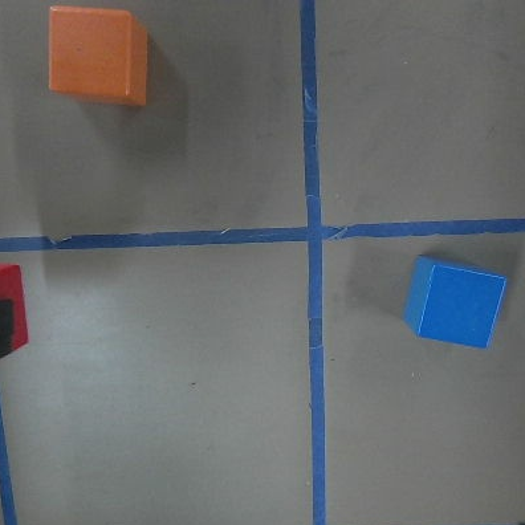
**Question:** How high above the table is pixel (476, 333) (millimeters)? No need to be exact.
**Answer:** 50

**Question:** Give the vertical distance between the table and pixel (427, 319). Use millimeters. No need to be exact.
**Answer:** 49

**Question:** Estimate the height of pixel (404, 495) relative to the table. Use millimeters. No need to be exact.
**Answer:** 0

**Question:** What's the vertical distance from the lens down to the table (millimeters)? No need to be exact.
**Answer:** 440

